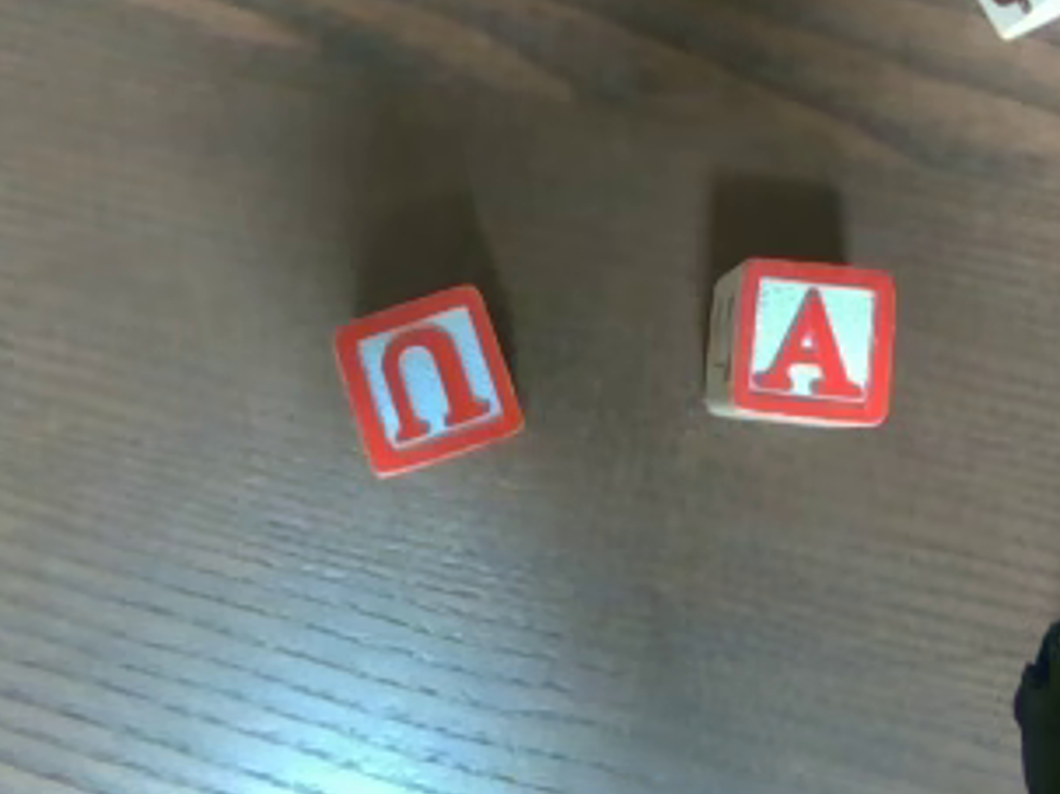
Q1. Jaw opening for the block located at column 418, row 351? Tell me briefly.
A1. Around 3.1 cm, I'd say.

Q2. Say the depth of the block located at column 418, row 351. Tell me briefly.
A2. The camera is 21.9 cm from the block located at column 418, row 351.

